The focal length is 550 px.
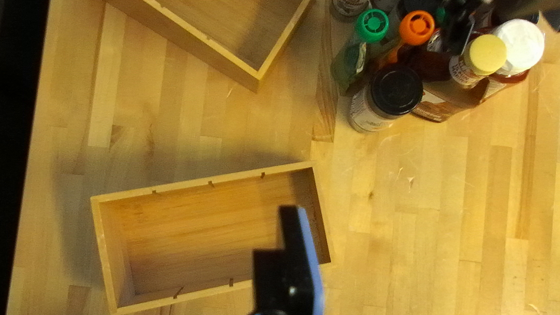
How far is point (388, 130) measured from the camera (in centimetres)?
70.4

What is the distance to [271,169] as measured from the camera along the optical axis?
2.013 feet

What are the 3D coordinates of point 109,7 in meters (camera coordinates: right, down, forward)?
(-0.220, -0.192, 0.693)

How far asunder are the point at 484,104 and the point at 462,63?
7.70 inches

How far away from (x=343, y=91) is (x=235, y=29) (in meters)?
0.156

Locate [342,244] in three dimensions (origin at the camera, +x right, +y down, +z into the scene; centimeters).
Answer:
(7.6, 10.9, 68.1)

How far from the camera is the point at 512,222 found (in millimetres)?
702

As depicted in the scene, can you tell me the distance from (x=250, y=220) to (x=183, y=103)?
0.560 feet

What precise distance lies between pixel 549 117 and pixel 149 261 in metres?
0.535

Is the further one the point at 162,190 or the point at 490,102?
the point at 490,102

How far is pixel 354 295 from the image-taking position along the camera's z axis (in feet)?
2.212

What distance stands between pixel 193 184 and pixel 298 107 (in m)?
0.188

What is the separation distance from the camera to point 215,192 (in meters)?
0.667

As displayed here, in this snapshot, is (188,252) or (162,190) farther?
(188,252)

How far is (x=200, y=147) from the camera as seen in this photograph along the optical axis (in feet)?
2.236

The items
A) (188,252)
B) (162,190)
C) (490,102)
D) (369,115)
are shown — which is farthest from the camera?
(490,102)

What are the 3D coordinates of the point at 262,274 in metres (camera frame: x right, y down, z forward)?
(-0.004, 0.028, 0.127)

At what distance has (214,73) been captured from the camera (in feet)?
2.282

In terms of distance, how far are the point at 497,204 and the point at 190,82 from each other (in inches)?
16.37

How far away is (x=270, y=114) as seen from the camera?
2.278 ft

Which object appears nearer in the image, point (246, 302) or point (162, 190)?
point (162, 190)

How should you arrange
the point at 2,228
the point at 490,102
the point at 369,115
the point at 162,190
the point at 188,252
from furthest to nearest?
the point at 2,228
the point at 490,102
the point at 188,252
the point at 369,115
the point at 162,190

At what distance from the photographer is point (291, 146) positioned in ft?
2.268
